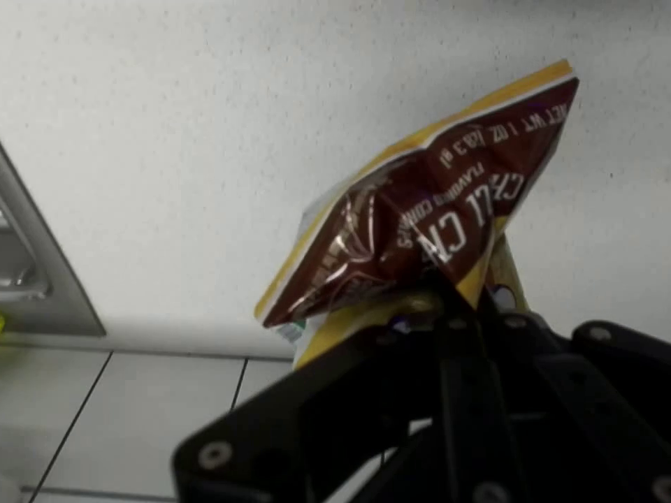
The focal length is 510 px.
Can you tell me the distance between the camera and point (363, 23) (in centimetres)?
40.5

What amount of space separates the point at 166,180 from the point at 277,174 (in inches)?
4.69

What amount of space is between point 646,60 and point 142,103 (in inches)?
17.21

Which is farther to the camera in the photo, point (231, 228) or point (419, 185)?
point (231, 228)

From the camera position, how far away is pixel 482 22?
0.393m

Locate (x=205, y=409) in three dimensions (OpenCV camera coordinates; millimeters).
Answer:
(-173, 210, 695)

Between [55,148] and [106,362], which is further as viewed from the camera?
[106,362]

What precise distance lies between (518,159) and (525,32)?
312 millimetres

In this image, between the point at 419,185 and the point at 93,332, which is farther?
the point at 93,332

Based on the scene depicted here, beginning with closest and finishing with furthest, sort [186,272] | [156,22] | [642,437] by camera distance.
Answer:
[642,437] < [156,22] < [186,272]

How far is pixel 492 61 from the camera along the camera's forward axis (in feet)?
1.352

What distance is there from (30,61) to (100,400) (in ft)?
1.458

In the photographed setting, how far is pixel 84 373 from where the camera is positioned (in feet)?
2.436

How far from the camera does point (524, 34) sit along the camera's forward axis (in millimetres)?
394

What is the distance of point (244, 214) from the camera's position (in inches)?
22.09

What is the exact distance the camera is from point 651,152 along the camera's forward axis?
45.0 cm

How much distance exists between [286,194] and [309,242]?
0.398m

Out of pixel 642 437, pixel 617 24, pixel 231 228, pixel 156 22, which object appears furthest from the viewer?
pixel 231 228

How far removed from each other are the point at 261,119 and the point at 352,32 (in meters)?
0.119

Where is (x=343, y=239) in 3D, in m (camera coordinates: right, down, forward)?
(0.002, -0.003, 0.138)

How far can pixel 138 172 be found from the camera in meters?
0.540

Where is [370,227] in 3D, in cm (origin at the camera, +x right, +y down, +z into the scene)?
(0.9, -0.6, 13.5)

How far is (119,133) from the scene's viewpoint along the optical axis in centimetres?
50.9
